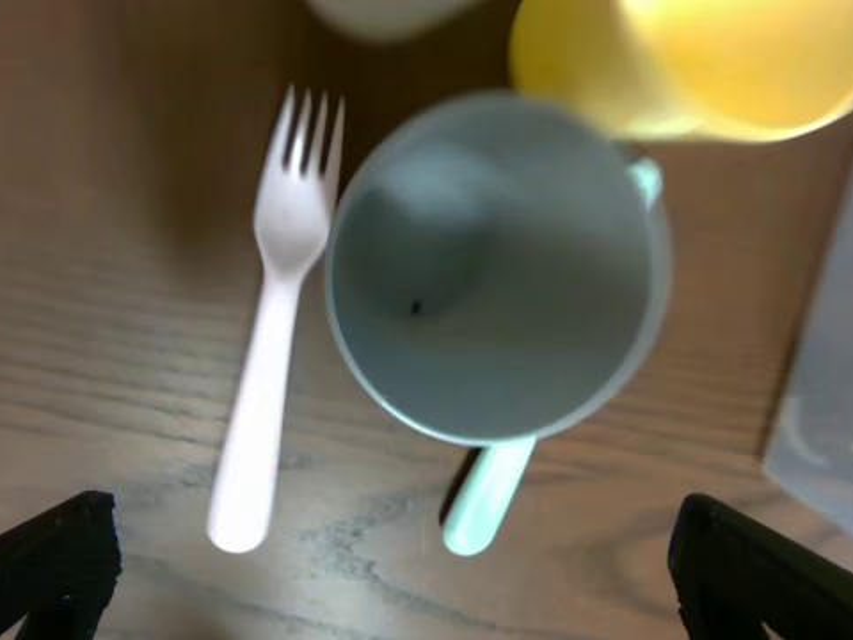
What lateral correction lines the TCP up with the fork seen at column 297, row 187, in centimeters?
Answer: 2.9 cm left
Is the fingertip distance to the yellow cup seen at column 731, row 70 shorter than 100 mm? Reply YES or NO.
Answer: NO
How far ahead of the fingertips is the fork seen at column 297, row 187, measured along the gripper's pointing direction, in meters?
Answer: 0.120 m
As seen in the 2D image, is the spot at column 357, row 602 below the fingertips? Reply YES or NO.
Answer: YES
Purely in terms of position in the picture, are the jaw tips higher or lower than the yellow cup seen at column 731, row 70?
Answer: lower
